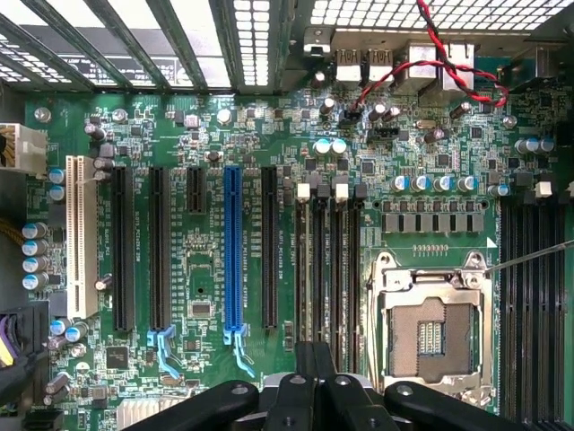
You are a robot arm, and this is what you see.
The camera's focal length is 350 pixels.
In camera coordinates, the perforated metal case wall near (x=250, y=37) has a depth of 139 mm.
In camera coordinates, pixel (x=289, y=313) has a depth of 207 mm.
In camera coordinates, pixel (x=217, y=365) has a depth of 204 mm.
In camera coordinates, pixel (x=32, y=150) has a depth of 184 mm.
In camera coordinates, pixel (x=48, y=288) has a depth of 198 mm.
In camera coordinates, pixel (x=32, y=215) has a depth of 197 mm.
